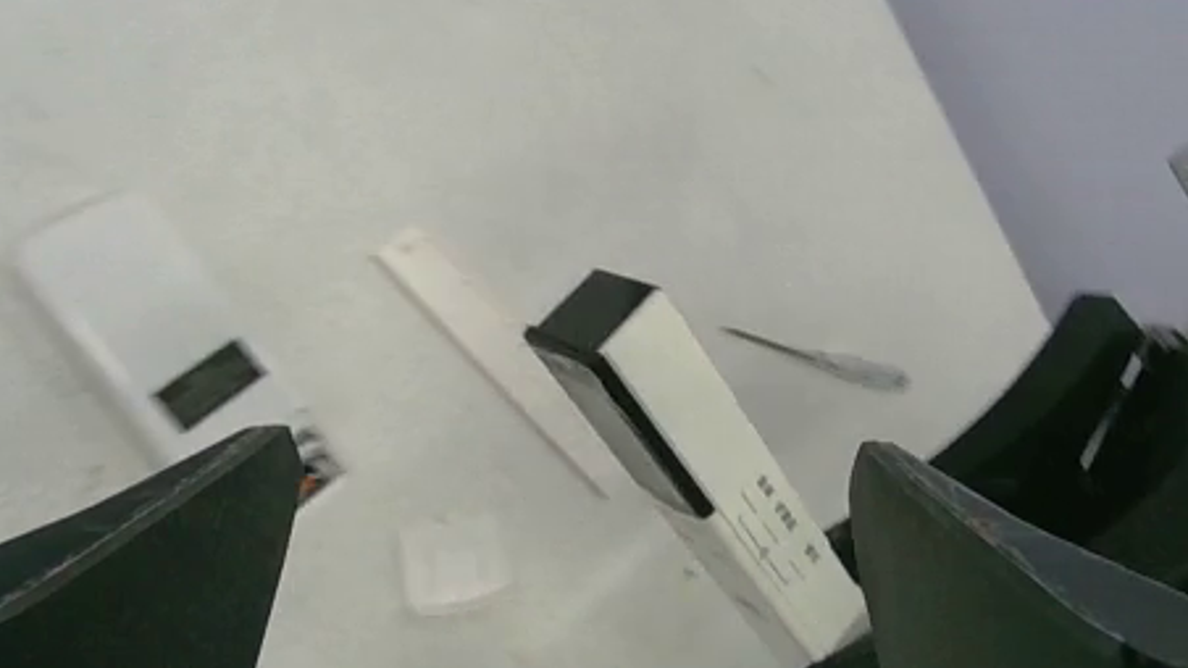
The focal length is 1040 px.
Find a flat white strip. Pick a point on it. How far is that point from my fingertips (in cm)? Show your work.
Where the fingertips would meet: at (569, 459), depth ≈ 14.9 cm
Flat white strip: at (479, 330), depth ≈ 45.1 cm
Ahead = object depth - fingertip depth = 45.1 - 14.9 = 30.2 cm
Right of the fingertips ≈ -4.9 cm
Down from the fingertips ≈ -2.2 cm
Distance = √(ahead² + right² + down²) = √(30.2² + (-4.9)² + (-2.2)²) = 30.7 cm
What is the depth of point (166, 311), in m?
0.354
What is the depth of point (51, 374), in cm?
34.2
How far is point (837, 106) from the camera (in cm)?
67.3
